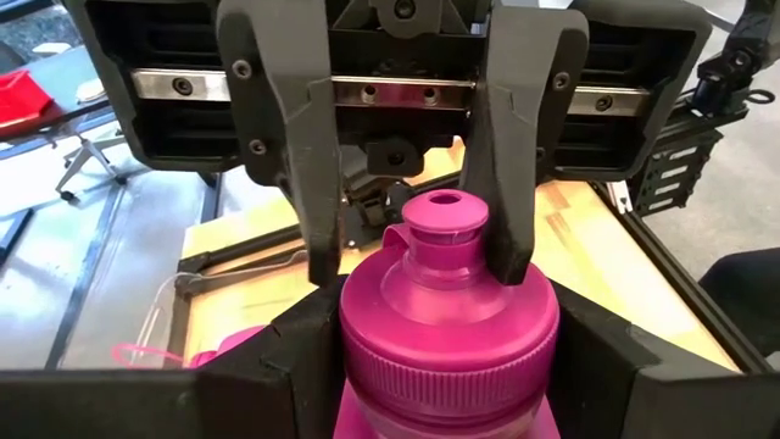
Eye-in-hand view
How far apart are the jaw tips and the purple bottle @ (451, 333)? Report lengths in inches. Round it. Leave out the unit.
1
